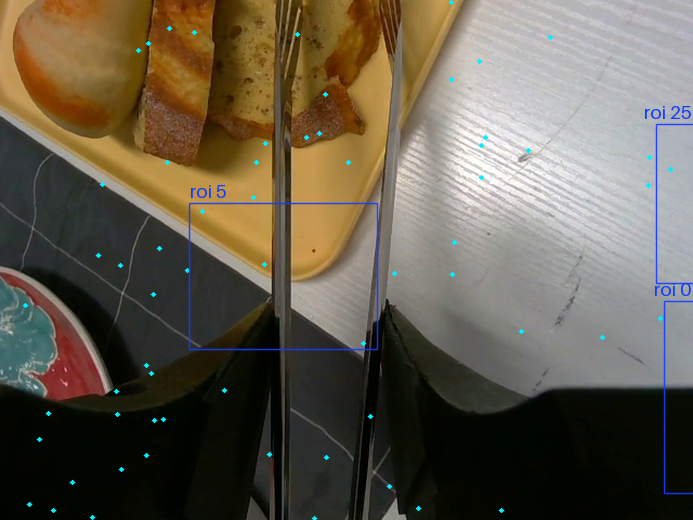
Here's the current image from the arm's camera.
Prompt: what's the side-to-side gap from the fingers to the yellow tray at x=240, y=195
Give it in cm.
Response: 5.3 cm to the left

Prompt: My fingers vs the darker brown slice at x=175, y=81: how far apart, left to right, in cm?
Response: 6.8 cm to the left

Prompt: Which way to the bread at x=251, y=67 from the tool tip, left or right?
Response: Left

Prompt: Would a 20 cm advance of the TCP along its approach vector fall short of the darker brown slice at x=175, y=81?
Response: Nope

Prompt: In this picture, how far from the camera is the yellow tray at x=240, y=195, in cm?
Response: ~23.6 cm

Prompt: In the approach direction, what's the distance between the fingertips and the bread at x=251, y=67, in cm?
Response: ~12.0 cm

